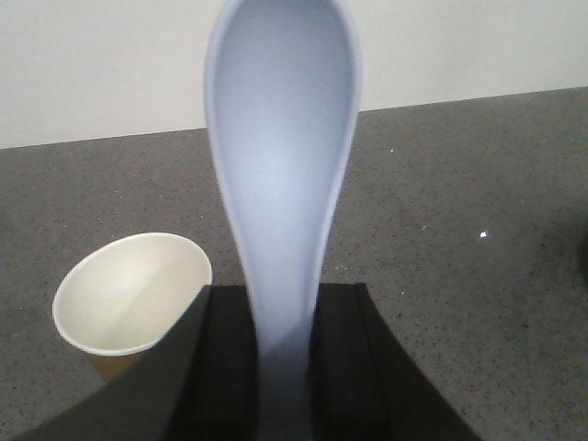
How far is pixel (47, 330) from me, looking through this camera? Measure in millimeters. Approximately 398 mm
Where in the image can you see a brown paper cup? (131, 294)
